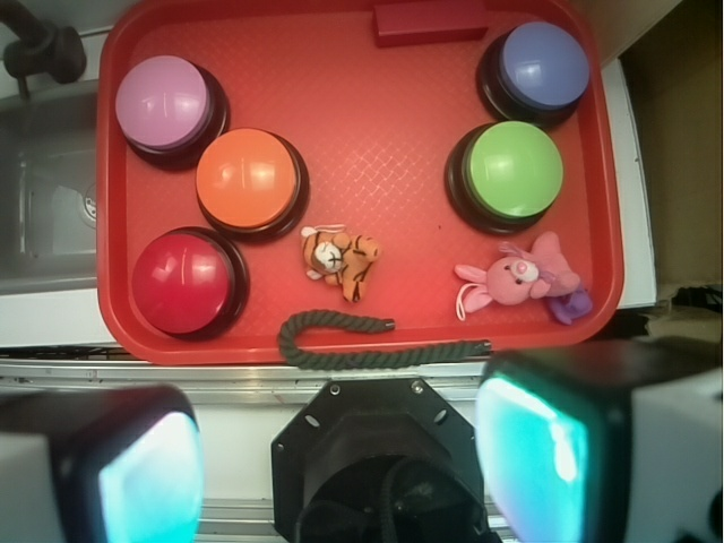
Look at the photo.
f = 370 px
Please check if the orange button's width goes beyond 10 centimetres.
No

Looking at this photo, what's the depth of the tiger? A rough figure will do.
27 centimetres

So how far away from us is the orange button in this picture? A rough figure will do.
26 centimetres

